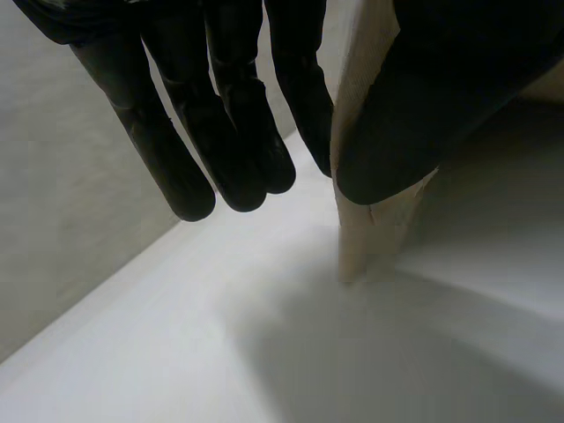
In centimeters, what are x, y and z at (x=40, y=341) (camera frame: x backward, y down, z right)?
(-46.4, 17.2, -32.9)

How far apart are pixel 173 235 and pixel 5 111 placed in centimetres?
28.3

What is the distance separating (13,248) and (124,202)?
162 millimetres

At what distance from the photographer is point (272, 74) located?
0.63m

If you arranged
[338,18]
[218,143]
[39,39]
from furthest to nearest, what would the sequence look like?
[338,18], [39,39], [218,143]

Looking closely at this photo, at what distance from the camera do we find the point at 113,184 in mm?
539

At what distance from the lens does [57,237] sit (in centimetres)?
51.4

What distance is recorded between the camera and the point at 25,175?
49.0 centimetres

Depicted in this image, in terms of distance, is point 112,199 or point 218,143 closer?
point 218,143

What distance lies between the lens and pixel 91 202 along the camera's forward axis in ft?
1.73

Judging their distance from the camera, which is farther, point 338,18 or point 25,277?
point 338,18

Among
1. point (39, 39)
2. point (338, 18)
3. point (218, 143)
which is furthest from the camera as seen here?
point (338, 18)

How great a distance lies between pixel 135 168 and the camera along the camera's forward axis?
1.806ft

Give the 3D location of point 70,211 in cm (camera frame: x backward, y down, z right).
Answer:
(-51.8, -0.5, -31.9)

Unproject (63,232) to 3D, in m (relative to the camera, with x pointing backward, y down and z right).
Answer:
(-0.516, 0.027, -0.330)

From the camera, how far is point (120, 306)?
0.38 metres

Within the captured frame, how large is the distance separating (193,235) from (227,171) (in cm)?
33.6

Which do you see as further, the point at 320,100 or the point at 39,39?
the point at 39,39

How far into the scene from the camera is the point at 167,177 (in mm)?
121

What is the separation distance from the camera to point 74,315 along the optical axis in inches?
18.60

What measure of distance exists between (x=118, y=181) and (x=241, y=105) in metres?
0.47

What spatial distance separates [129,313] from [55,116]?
339mm

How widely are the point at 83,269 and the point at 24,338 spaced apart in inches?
4.96
